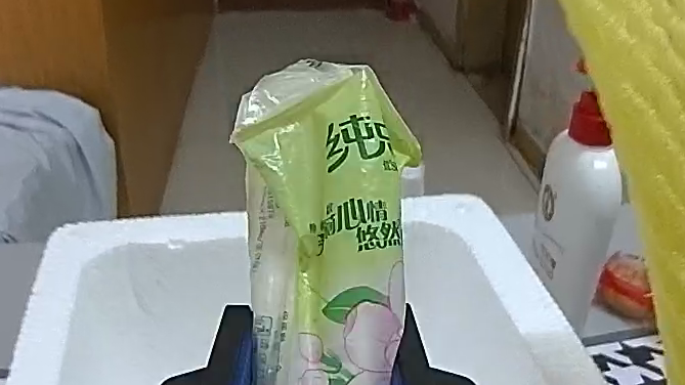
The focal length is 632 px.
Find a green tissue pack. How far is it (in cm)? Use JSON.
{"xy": [327, 255], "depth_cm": 10.9}
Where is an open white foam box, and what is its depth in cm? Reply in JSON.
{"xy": [65, 319], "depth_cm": 19.6}
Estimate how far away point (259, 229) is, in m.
0.116
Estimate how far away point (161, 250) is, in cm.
23.8
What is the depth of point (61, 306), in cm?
20.1
